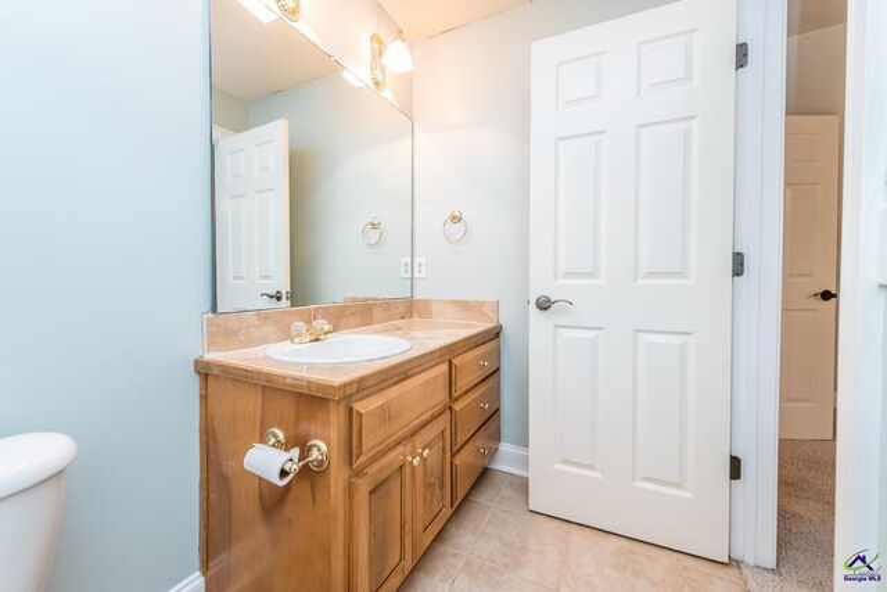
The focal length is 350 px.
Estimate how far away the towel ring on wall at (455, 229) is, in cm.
187.4
